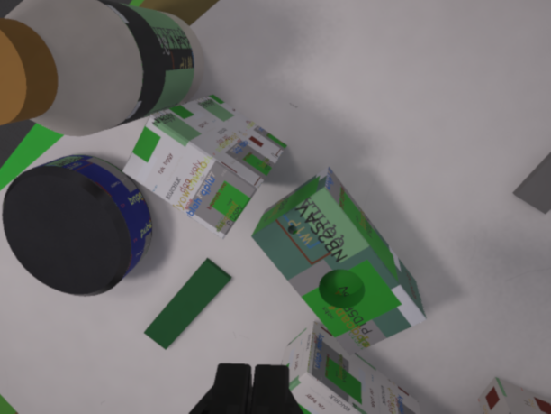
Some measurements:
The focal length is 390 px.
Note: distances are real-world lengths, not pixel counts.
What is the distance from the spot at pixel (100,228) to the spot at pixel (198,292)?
approximately 0.078 m
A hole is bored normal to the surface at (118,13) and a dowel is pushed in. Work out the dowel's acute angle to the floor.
approximately 0 degrees
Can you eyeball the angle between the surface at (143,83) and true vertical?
approximately 1 degree
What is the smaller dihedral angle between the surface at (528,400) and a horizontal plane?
approximately 90 degrees
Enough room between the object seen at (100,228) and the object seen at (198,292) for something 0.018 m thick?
yes
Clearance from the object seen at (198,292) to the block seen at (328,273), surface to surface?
approximately 0.048 m
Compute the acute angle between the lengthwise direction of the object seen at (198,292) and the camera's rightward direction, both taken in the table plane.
approximately 52 degrees
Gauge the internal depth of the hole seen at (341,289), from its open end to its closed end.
approximately 0.012 m
